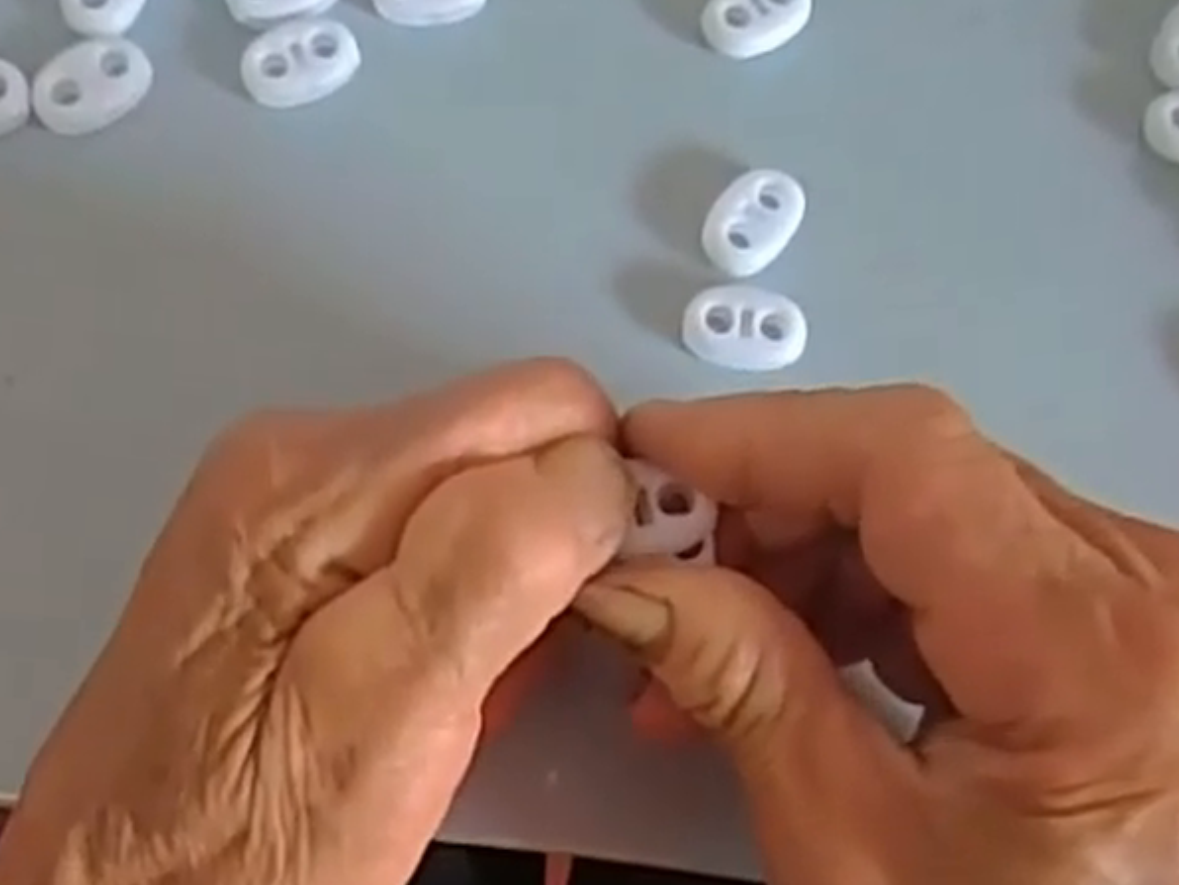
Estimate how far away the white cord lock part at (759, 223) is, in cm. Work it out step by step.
Edges: (787, 174), (716, 268)
True size ≈ 2.2 cm
Apparent size = sqrt((787 - 716)^2 + (268 - 174)^2) = 118 px
Focal length ≈ 1510 px
Depth = focal length * true size / apparent size = 1510 * 2.2 / 118 = 28.2 cm
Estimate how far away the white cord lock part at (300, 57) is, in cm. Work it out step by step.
Edges: (240, 61), (361, 61)
True size ≈ 2.2 cm
Apparent size = 361 - 240 = 121 px
Depth = focal length * true size / apparent size = 1510 * 2.2 / 121 = 27.5 cm
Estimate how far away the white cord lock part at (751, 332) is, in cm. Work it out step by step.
Edges: (681, 327), (807, 327)
True size ≈ 2.3 cm
Apparent size = 807 - 681 = 126 px
Depth = focal length * true size / apparent size = 1510 * 2.3 / 126 = 27.6 cm
